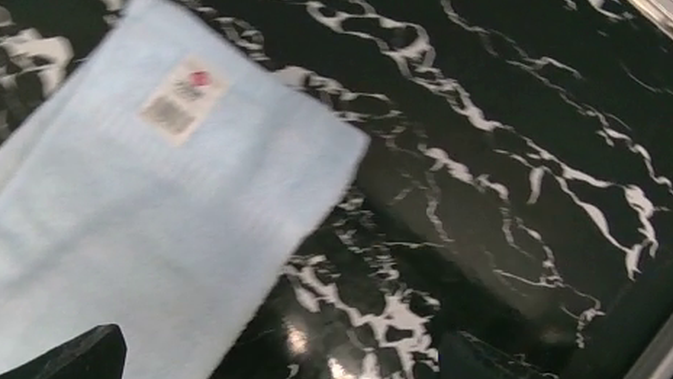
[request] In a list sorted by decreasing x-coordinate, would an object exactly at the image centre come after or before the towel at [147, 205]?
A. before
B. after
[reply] A.
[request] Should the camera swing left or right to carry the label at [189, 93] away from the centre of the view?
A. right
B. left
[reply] A.
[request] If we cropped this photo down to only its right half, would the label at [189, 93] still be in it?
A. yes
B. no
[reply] B.
